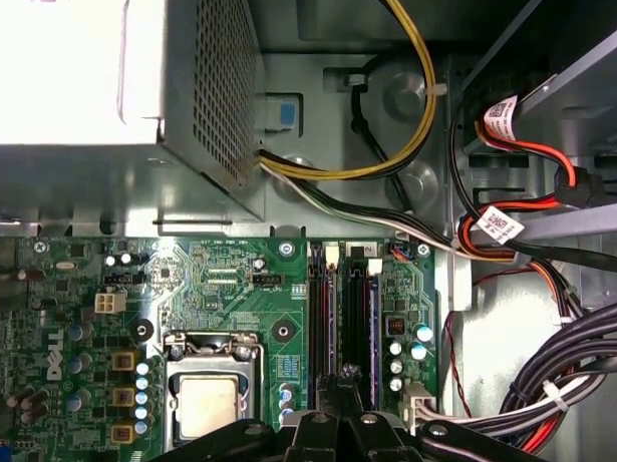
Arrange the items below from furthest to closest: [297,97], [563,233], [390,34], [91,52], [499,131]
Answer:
[297,97], [390,34], [499,131], [563,233], [91,52]

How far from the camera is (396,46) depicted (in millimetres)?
225

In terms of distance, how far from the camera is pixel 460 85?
225 mm

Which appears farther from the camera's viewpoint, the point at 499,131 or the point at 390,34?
the point at 390,34

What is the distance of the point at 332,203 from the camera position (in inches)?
8.21

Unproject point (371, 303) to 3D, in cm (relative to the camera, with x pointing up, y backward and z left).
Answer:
(-3.5, -19.4, -3.1)

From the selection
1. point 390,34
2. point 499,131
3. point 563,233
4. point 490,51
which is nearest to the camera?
point 563,233

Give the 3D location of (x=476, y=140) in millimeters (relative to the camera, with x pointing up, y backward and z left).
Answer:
(47, -206, -87)

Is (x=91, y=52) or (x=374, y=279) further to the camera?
(x=374, y=279)

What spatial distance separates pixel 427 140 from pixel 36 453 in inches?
10.70

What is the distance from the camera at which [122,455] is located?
206 mm

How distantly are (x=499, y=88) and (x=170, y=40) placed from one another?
0.132 meters

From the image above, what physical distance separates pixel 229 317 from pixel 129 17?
6.38 inches

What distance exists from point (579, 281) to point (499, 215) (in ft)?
0.217

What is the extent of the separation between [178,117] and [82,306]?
173 millimetres

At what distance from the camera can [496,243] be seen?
17.6 cm

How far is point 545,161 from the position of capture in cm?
22.1

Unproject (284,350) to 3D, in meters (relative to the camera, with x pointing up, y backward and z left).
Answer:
(-0.063, -0.210, 0.013)

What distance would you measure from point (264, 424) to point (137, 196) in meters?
0.084

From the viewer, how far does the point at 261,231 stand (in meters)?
0.223

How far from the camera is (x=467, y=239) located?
190 millimetres

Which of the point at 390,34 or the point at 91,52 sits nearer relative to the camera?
the point at 91,52

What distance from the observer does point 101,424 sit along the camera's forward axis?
208mm
